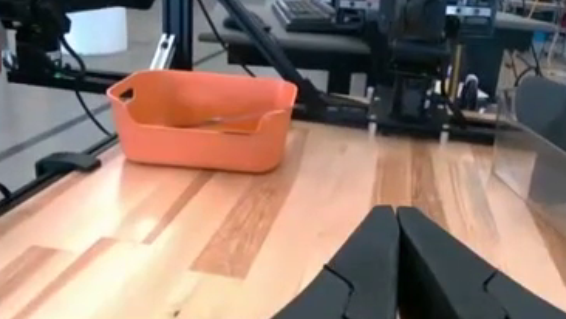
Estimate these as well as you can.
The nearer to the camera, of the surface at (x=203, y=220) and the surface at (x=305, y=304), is the surface at (x=305, y=304).
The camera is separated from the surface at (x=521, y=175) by 54.9 centimeters.
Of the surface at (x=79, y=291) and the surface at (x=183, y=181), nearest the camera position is the surface at (x=79, y=291).
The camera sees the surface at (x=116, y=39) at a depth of 400.9 centimeters.
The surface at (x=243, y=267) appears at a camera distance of 41.8 centimeters.
